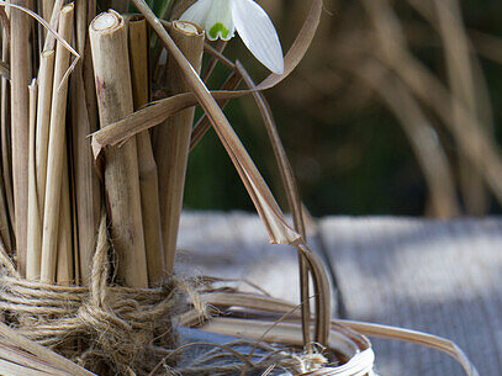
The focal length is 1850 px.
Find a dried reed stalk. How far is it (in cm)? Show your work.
Position in the image: (121, 154)
Edges: (105, 12), (132, 284)
Apparent size = sqrt((132 - 105)^2 + (284 - 12)^2) = 273 px
Actual size ≈ 8.0 cm
Distance = focal length * actual size / apparent size = 1850 * 8.0 / 273 = 54.2 cm
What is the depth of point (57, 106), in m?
0.53
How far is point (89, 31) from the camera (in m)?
0.53
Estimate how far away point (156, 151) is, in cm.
56.5
